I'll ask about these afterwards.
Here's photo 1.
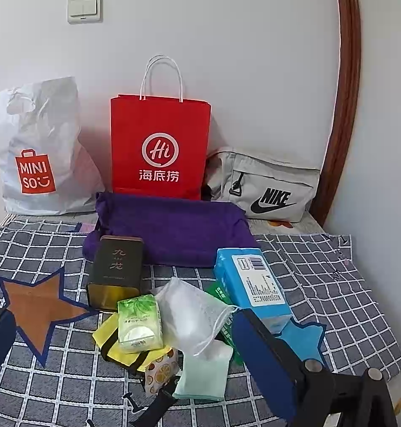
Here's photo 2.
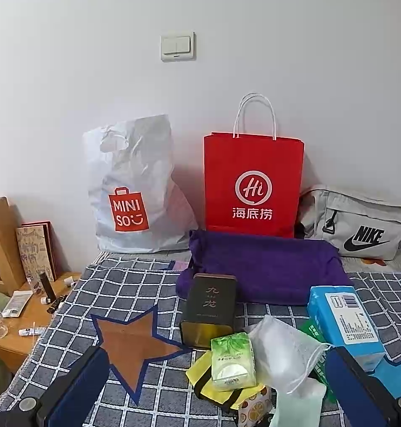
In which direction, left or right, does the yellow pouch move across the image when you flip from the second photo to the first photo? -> left
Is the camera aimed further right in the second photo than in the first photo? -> no
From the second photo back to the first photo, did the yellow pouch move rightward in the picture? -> no
